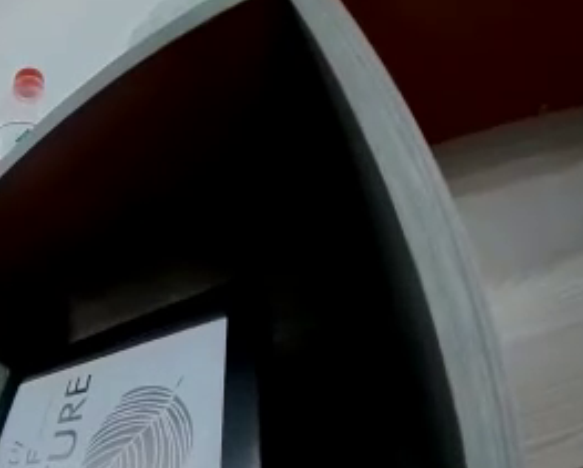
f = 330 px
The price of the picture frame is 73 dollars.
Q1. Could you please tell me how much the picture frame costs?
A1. 73 dollars

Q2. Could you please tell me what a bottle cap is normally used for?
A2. A bottle cap is normally used to seal a bottle so its contents don't spill.

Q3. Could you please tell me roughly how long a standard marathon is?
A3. About 42.2 kilometres

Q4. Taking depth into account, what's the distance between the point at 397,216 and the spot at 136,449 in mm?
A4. 120

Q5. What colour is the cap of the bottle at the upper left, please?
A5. Red

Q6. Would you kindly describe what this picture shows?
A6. It shows a tilted view of a grey-edged shelf or cubby with a dark interior, holding a dark-framed print, with a bottle standing at the upper left.

